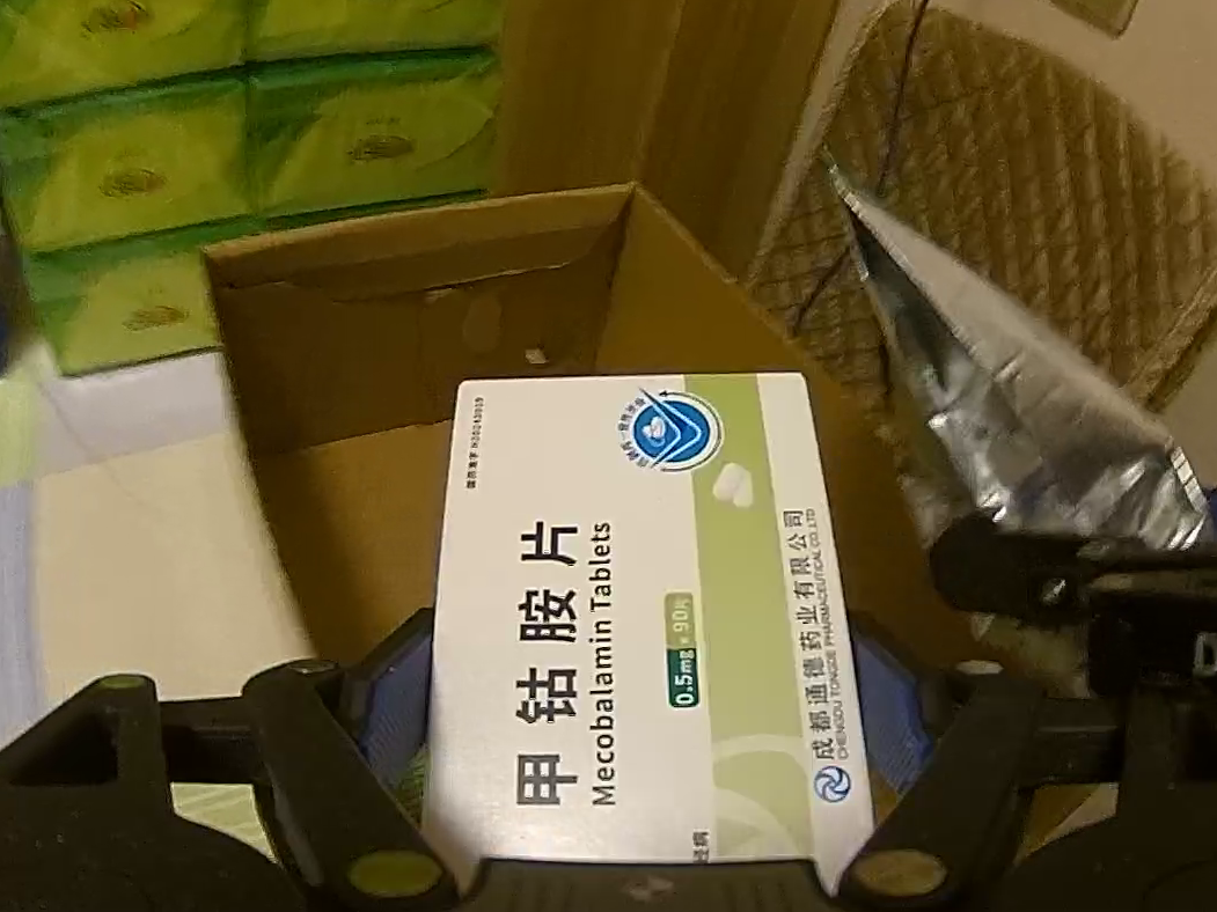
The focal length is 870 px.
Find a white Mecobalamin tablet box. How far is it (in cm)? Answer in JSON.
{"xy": [645, 605], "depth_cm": 13.8}
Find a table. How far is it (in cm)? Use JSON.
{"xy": [112, 465], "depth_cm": 37.6}
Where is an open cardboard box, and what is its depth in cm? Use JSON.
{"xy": [425, 326], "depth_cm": 39.6}
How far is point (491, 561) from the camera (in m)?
0.14
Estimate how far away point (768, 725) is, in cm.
12.6
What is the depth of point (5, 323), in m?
0.41
